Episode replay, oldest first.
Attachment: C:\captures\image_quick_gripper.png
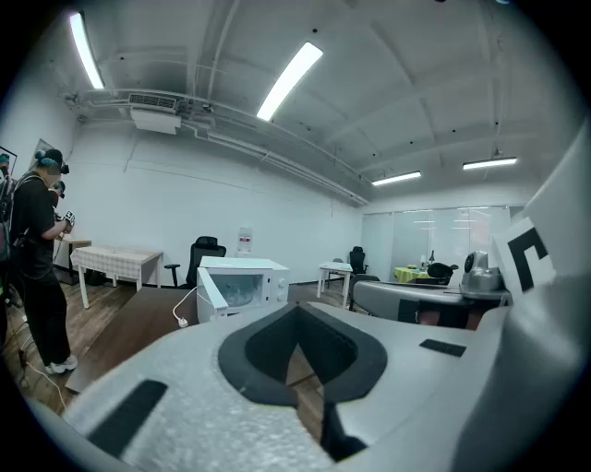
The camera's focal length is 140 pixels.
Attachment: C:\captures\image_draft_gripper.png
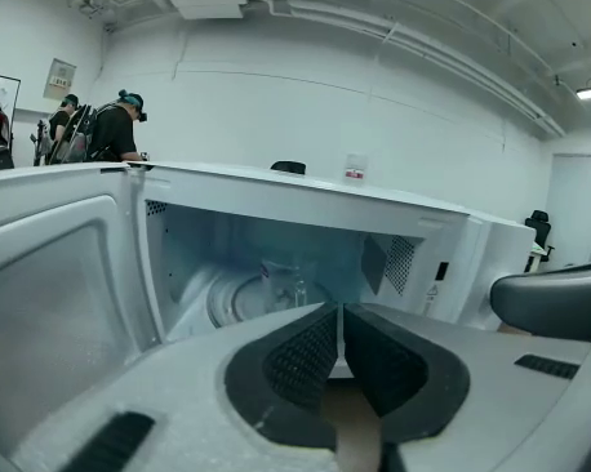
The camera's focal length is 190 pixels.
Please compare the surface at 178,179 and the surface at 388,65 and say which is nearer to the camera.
The surface at 178,179

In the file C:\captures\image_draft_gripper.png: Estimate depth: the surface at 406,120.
Approx. 1.89 m

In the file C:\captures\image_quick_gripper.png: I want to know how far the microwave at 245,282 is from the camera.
Approx. 0.82 m

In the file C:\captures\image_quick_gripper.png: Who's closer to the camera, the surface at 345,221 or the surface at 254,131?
The surface at 254,131

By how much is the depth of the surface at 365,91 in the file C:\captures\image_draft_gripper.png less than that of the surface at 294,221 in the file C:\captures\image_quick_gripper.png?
1.52 m

